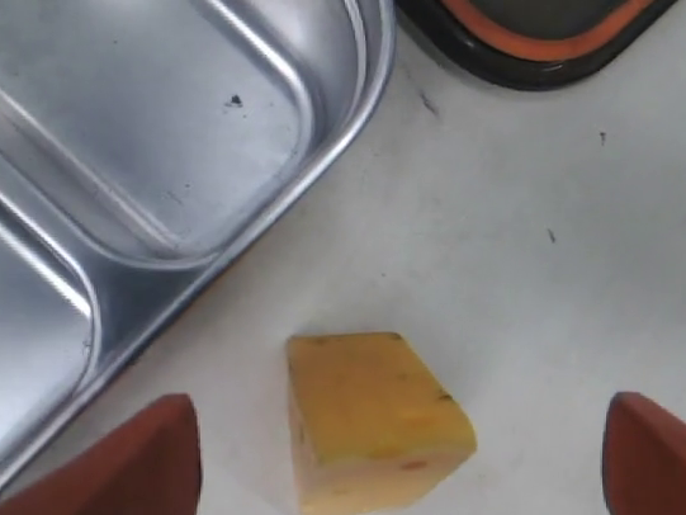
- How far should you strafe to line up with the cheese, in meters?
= 0.004 left
